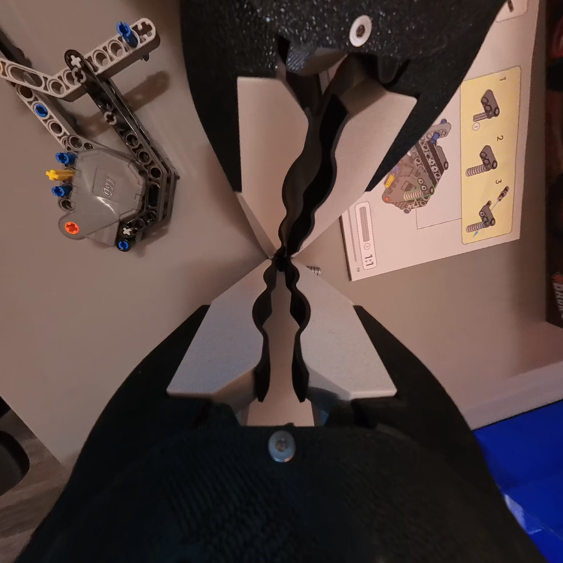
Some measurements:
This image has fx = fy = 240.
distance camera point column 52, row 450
about 20.0 cm
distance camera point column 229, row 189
about 15.3 cm
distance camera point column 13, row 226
about 14.9 cm
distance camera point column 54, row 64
about 12.8 cm
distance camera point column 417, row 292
about 18.2 cm
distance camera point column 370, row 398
about 6.3 cm
